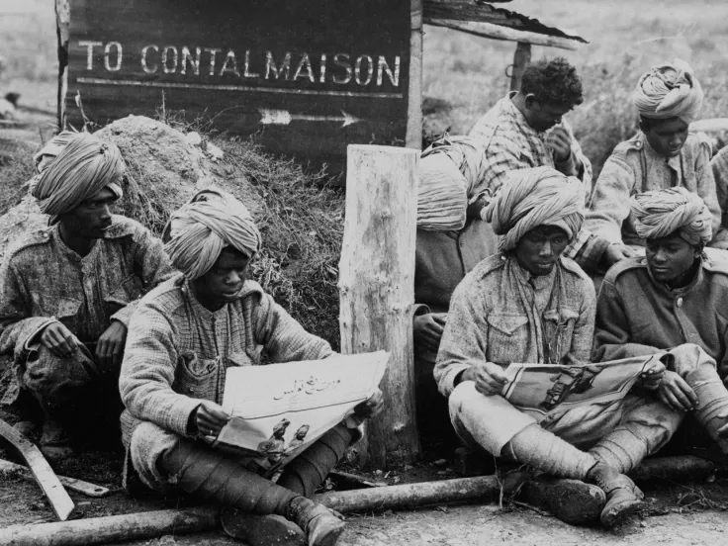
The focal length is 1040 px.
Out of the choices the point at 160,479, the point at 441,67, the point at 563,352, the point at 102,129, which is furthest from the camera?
the point at 441,67

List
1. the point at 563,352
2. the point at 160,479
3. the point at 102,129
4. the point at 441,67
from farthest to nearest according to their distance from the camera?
the point at 441,67
the point at 102,129
the point at 563,352
the point at 160,479

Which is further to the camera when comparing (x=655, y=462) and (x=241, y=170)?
(x=241, y=170)

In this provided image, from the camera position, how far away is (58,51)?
7543 mm

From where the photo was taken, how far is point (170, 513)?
4074 millimetres

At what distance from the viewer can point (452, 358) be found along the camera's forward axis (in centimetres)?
475

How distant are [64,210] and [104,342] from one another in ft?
2.09

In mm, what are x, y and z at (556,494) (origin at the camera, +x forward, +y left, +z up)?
(4355, -805, -925)

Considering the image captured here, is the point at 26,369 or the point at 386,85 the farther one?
the point at 386,85

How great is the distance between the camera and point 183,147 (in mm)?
6652

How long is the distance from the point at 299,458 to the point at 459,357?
36.0 inches

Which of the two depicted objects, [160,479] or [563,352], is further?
[563,352]

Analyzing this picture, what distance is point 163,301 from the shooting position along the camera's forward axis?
427 cm

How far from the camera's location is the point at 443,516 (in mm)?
4484

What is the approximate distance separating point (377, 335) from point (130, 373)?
53.8 inches

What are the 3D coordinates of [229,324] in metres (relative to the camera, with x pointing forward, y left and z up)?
(4.40, 0.57, -0.22)

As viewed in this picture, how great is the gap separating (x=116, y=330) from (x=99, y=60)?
132 inches

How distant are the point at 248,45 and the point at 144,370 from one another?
400 cm

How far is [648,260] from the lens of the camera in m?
5.14

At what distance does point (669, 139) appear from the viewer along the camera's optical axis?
6.16 metres

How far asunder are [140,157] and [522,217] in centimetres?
276

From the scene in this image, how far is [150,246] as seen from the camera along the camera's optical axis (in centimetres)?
498

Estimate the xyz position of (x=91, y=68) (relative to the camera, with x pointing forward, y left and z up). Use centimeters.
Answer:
(733, 192, 144)
